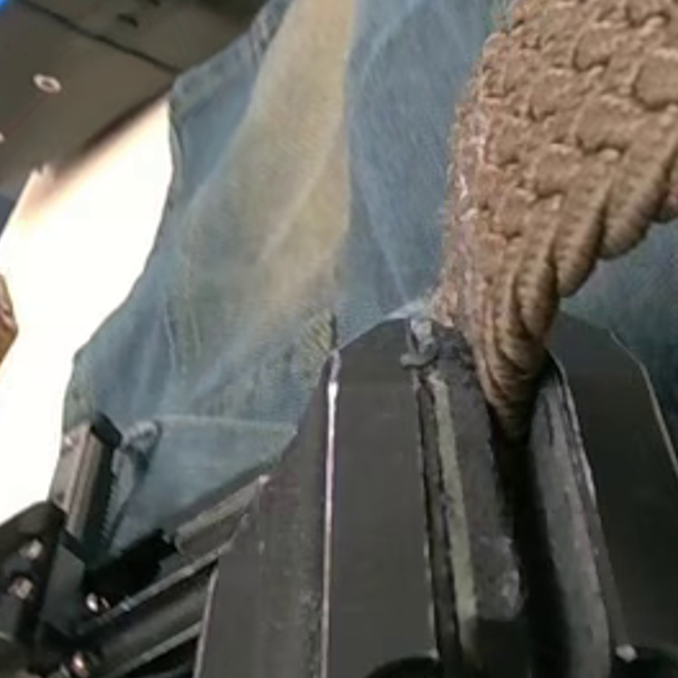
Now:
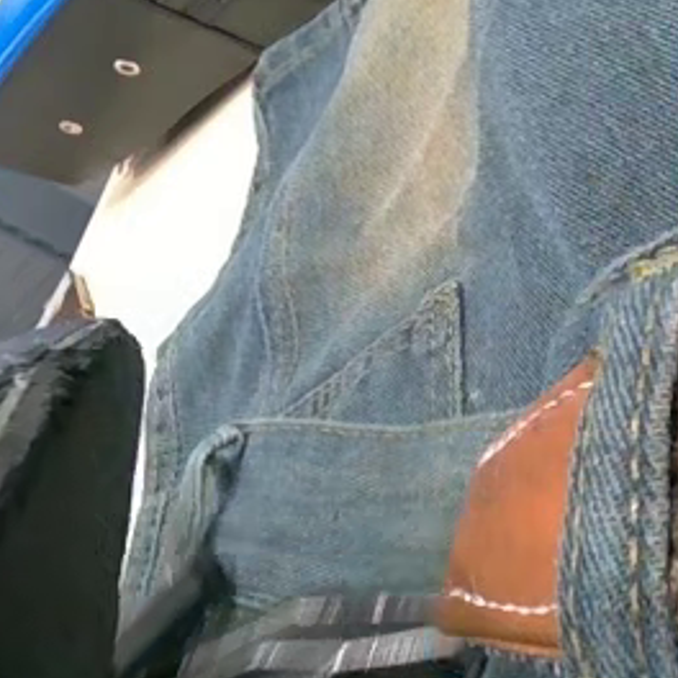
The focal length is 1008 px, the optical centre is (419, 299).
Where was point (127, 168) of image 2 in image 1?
[47, 169]
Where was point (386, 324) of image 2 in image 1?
[272, 345]
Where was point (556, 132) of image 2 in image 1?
[397, 210]
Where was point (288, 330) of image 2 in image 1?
[191, 343]
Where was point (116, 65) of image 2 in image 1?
[37, 80]
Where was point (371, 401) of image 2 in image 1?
[257, 412]
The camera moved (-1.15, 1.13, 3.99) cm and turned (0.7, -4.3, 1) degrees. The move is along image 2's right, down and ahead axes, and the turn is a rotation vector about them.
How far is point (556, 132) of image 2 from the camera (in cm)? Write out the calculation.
In image 1: (397, 210)
Lens distortion: small
Corrected for the turn = (397, 210) rotated by (-0.7, 4.3, -1) degrees = (471, 222)
Disparity in y = 222 - 132 = 90 px
Pixels from centre = 222 - 299 = -77 px
Depth = (focal length * move down - pixels from centre * move ahead) / disparity = (1008 * 1.13 - (-77) * 3.99) / 90 = (1139.04 - (-307.23)) / 90 = 1446.27 / 90 = 16.1 cm
